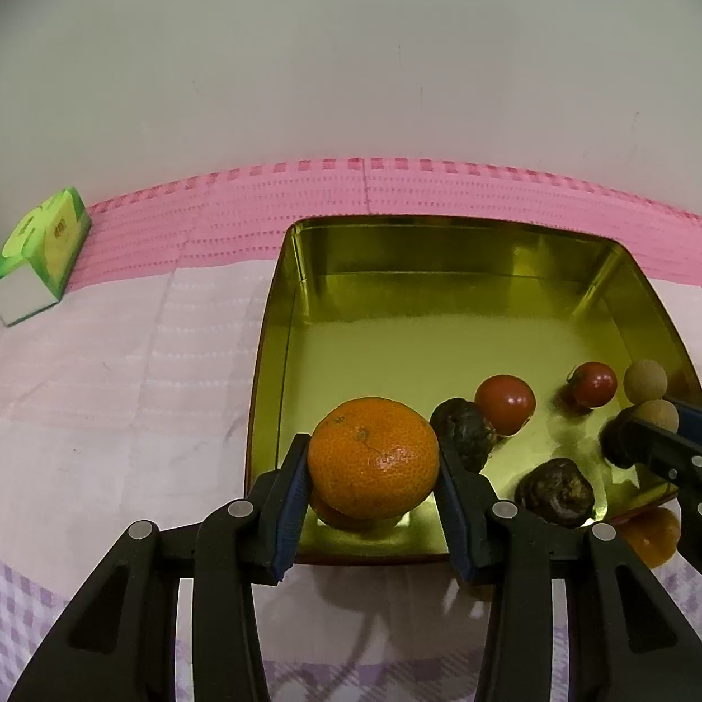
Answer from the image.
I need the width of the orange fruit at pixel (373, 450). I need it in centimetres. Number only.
4
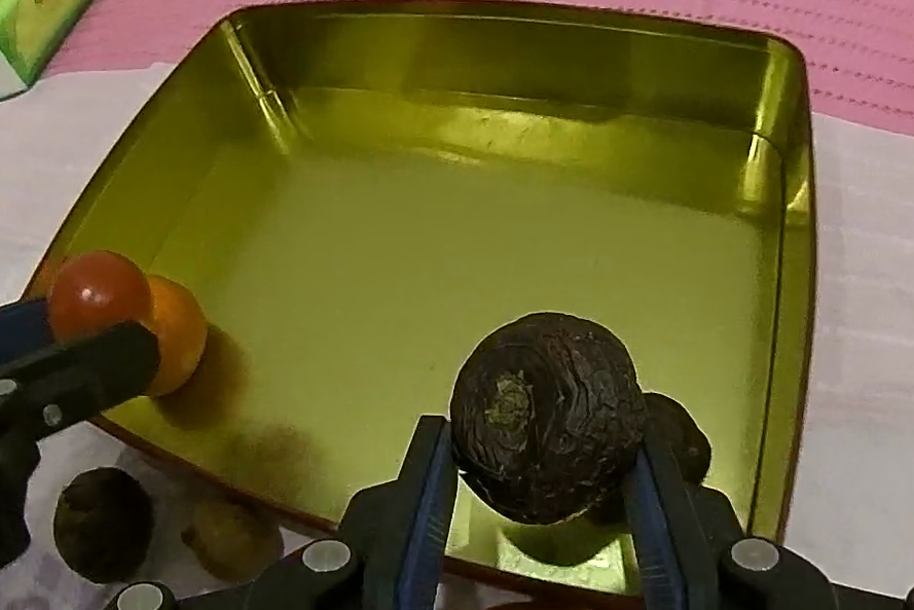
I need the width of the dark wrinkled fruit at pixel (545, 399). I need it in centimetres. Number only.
3
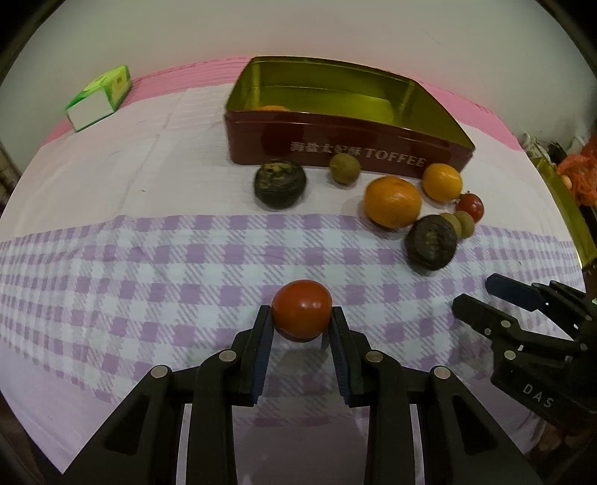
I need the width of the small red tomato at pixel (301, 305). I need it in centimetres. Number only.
3
